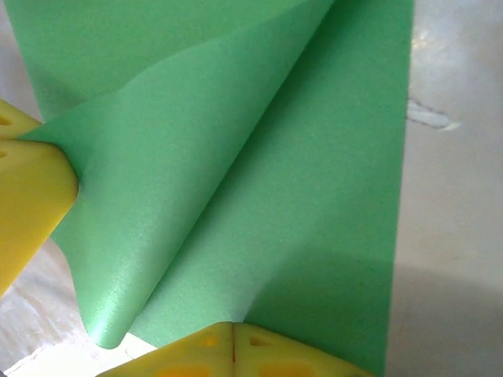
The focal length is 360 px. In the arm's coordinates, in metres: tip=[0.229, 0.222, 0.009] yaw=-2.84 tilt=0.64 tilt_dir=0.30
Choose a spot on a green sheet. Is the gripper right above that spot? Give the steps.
Green sheet: at (232, 134)
Going straight down, the gripper lands at: (235, 339)
Error right in the image ≈ 0.004 m
Error up in the image ≈ 0.055 m
Image right, in the arm's axes = (cos(yaw), sin(yaw)) = (cos(-2.84), sin(-2.84)) = (-0.955, -0.297)
Image up, in the arm's axes = (-sin(yaw), cos(yaw)) = (0.297, -0.955)
Move = error right * image right + error up * image up = 0.004 * (-0.955, -0.297) + 0.055 * (0.297, -0.955) = (0.013, -0.054) m
Goal = tip + move = (0.229, 0.222) + (0.013, -0.054) = (0.242, 0.168) m
Length of the move = sqrt(0.013^2 + (-0.054)^2) = 0.056 m
Lined up (within 0.02 m)? 0.056 >= 0.02, so no
